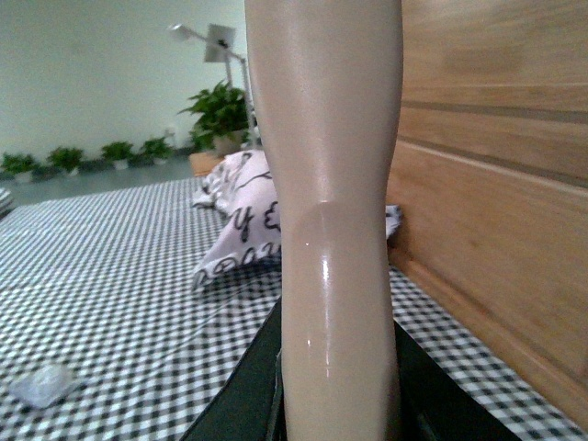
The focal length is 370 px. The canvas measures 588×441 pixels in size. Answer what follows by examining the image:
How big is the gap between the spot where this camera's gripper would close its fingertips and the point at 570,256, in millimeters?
415

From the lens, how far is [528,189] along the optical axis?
0.432 m

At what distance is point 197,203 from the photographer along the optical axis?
1212mm

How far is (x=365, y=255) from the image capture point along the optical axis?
0.075 m

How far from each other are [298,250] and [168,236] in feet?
3.334

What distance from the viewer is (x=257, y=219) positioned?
0.724 meters

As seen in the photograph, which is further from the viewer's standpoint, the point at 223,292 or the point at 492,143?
the point at 223,292

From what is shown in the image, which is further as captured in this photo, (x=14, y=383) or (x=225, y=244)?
(x=225, y=244)

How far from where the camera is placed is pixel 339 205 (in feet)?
0.256

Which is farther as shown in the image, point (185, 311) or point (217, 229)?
point (217, 229)

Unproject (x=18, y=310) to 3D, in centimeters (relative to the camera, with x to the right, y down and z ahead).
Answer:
(-56.0, 17.5, 73.6)

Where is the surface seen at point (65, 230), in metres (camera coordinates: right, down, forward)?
(-0.732, 0.017, 1.163)

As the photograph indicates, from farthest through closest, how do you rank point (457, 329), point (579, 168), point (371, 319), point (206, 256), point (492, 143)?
point (206, 256) → point (457, 329) → point (492, 143) → point (579, 168) → point (371, 319)

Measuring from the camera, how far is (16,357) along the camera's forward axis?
59.5cm

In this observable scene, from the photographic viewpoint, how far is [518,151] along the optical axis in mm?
438

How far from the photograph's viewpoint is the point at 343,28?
85 mm

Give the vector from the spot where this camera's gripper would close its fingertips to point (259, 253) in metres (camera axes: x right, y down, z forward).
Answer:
(-0.075, 0.032, 0.616)

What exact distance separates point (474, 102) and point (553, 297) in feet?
0.872

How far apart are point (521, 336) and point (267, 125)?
515 mm

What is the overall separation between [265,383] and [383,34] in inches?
3.25

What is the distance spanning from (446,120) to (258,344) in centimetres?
55.7

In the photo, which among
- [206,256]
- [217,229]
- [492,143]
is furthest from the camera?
[217,229]

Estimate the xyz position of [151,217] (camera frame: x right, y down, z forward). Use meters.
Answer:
(-0.465, -0.025, 1.188)

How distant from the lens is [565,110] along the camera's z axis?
0.376 m

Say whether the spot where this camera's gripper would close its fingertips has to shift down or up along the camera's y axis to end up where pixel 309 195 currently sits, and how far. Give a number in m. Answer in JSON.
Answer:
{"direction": "up", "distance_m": 0.029}

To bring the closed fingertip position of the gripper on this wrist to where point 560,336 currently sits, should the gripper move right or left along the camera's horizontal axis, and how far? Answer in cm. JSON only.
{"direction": "right", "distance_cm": 30.0}
